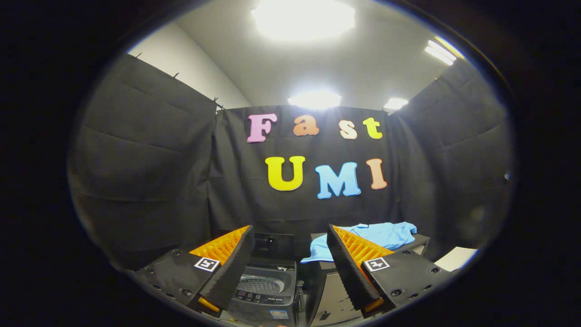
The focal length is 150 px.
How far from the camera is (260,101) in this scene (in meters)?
3.083

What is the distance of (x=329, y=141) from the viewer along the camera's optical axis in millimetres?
1274

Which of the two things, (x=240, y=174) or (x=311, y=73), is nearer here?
(x=240, y=174)

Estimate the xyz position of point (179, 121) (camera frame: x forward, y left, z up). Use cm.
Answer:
(81.7, 87.5, 42.0)

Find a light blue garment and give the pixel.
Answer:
(372, 240)

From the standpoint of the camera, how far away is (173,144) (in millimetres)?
761

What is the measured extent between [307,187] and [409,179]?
0.898 m

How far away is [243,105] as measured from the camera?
9.001 ft

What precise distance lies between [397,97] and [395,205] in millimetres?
3343

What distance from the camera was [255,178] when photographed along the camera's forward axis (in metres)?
1.154

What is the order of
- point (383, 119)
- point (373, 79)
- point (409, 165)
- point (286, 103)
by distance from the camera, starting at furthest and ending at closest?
1. point (286, 103)
2. point (373, 79)
3. point (383, 119)
4. point (409, 165)

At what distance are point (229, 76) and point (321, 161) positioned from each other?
2610 mm

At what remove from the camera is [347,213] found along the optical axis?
3.565 ft

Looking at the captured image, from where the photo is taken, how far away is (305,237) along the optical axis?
1.053 meters

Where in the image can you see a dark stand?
(420, 243)

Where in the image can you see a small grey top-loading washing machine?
[267,284]

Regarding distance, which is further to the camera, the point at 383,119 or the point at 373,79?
the point at 373,79

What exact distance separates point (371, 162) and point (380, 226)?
33.91 inches

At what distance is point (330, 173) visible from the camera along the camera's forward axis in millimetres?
1191

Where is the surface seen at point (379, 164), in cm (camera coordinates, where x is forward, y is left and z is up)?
(118.9, -77.0, 5.2)
